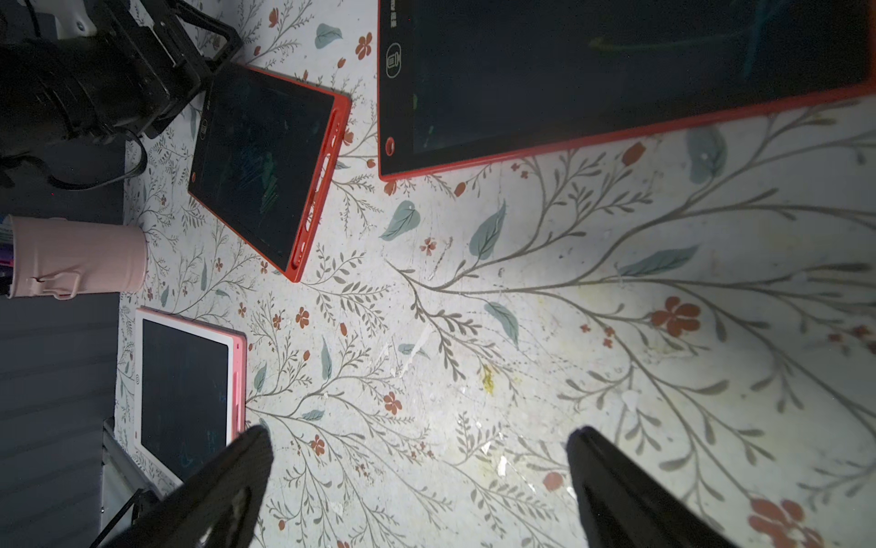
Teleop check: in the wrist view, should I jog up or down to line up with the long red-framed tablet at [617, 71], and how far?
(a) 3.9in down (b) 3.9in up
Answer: (b)
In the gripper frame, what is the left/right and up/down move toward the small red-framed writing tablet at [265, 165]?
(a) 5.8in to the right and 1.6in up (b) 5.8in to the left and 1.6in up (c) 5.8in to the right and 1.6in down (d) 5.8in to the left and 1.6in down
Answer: (b)
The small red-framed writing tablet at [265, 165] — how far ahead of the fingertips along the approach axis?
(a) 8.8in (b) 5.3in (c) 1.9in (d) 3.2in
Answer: (a)
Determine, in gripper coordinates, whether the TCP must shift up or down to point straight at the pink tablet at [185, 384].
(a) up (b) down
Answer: (b)
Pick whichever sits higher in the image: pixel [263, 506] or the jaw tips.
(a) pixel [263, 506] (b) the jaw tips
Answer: (b)
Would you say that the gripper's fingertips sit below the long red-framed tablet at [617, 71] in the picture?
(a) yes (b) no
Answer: (a)
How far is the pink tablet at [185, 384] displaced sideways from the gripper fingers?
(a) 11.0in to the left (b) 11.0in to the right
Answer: (a)
